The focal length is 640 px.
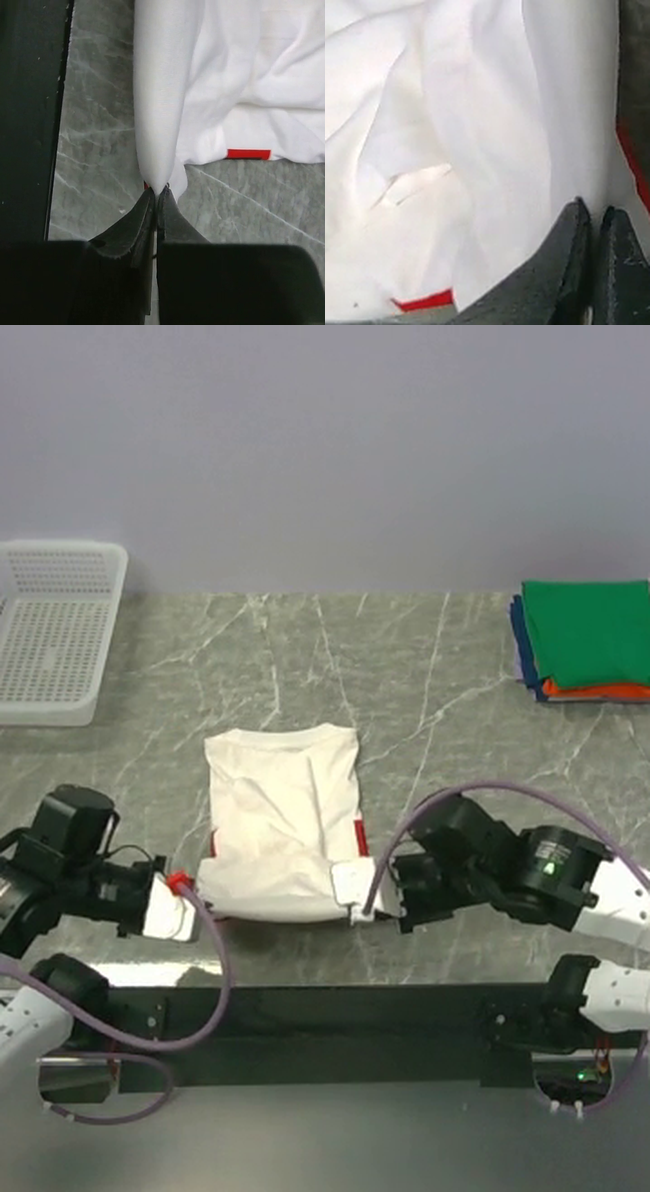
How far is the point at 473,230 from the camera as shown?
32.5 cm

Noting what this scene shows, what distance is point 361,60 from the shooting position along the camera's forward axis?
38.7 cm

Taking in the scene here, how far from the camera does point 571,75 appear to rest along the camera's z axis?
14.6 cm

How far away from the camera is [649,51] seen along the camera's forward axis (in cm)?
31.2

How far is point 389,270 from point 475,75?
0.429 feet

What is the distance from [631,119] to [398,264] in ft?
0.501

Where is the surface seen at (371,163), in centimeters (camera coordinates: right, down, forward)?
(-6.2, 0.0, 37.4)

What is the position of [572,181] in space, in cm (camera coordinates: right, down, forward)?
(2.0, 0.4, 15.1)

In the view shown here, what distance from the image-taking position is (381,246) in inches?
14.79

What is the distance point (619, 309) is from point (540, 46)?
0.083 metres

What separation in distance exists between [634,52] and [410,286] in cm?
17.2

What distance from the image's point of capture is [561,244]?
0.380 feet

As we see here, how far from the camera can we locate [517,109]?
0.956ft

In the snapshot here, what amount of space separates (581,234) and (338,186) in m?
0.277

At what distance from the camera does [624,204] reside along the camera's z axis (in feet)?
0.502

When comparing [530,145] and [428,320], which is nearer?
[530,145]

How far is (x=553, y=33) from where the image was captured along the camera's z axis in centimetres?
14.8

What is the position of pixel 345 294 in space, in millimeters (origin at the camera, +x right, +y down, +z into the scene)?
(-76, 73, 377)

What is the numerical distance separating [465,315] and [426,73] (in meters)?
0.245
